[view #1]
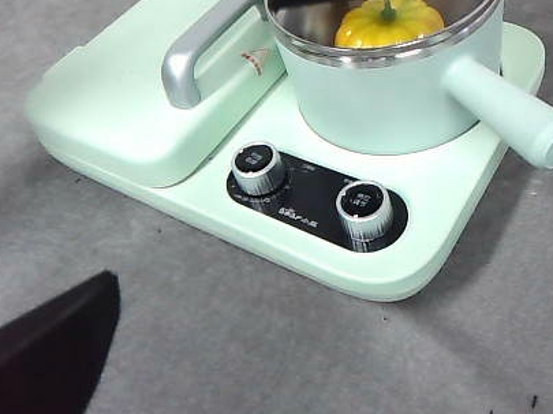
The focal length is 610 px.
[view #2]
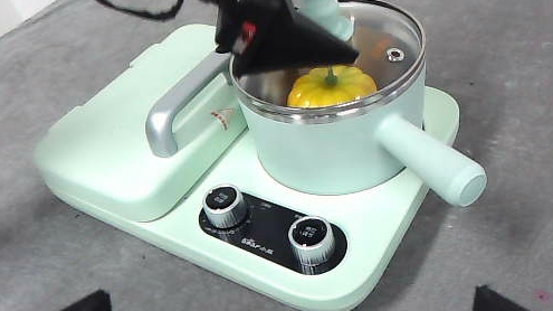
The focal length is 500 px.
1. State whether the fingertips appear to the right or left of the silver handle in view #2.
Right.
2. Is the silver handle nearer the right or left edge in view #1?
Left.
